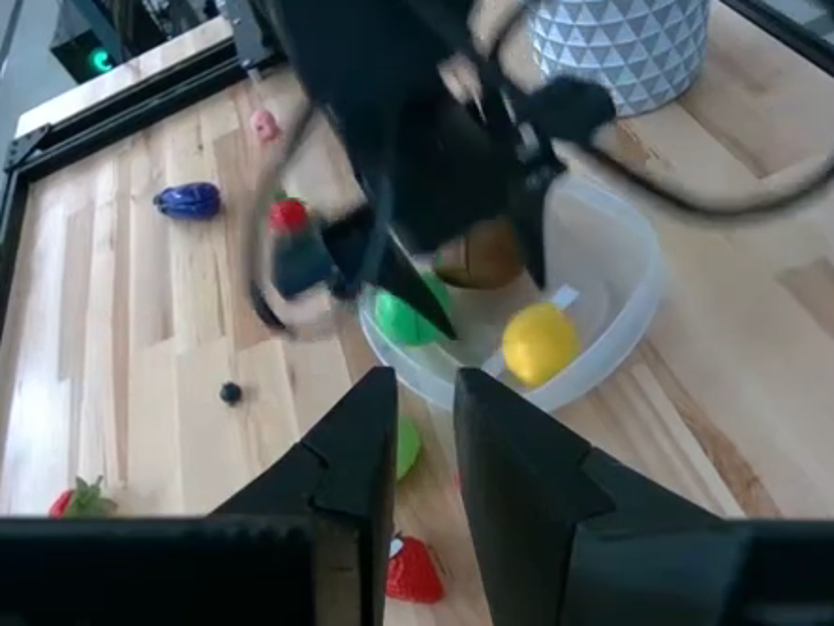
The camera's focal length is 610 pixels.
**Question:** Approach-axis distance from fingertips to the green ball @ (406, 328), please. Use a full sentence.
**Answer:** The forward distance from the fingertips along the gripper's pointing direction to the green ball @ (406, 328) is 25.0 cm.

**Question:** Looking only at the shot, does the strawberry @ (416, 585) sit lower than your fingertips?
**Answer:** Yes.

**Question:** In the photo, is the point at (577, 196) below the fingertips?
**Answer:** No.

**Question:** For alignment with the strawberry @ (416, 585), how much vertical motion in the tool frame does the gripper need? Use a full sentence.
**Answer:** Aligning the fingers with the strawberry @ (416, 585), as seen in the wrist camera, takes a vertical move of 19.4 cm down.

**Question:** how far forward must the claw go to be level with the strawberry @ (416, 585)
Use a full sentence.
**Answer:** Moving straight along its axis, the tool tip reaches the level of the strawberry @ (416, 585) after 14.7 cm.

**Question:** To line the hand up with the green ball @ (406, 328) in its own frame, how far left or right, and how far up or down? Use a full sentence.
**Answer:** In the gripper's frame, pointing the fingers straight at the green ball @ (406, 328) calls for a shift of 0.5 cm right and 9.3 cm down.

